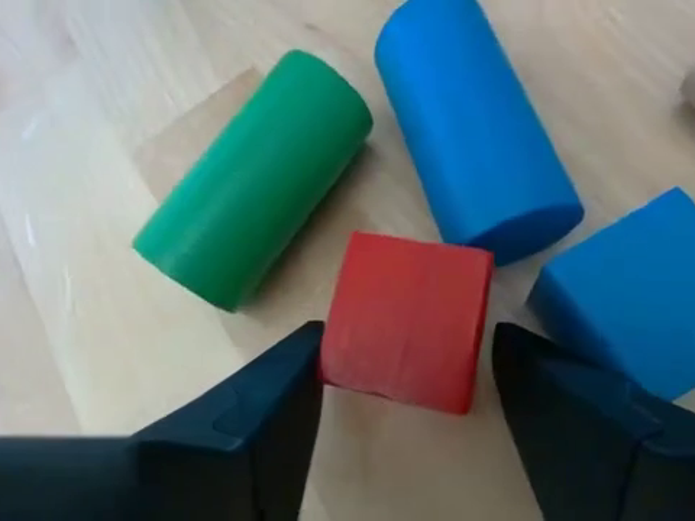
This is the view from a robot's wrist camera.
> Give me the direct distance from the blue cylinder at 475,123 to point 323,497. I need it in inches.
3.5 inches.
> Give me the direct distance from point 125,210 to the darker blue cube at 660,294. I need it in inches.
5.4 inches.
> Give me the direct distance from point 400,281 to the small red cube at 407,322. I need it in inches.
0.3 inches.
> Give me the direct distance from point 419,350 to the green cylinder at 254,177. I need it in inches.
2.1 inches.
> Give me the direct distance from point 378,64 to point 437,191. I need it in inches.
1.6 inches.
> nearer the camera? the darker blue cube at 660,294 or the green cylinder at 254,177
The darker blue cube.
